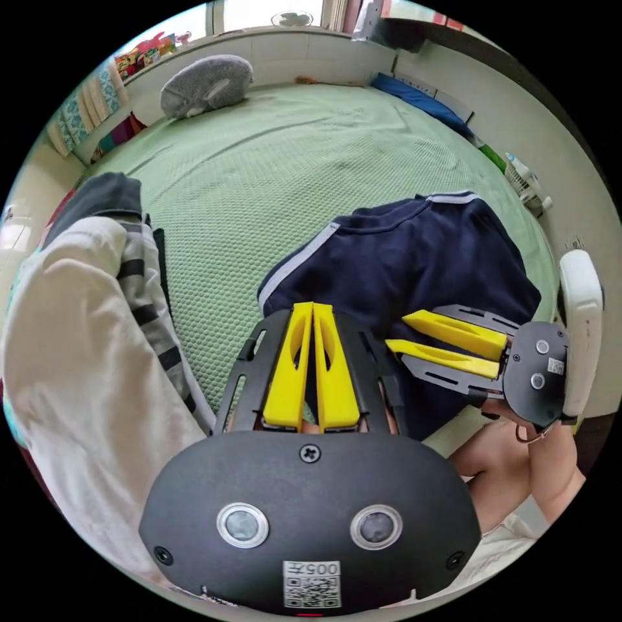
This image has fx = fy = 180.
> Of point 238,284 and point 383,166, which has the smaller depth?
Point 238,284
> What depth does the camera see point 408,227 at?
236 millimeters
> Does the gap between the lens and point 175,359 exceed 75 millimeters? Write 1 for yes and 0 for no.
1
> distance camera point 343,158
284 millimeters
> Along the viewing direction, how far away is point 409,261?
223 millimeters
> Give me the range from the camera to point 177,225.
228 millimeters
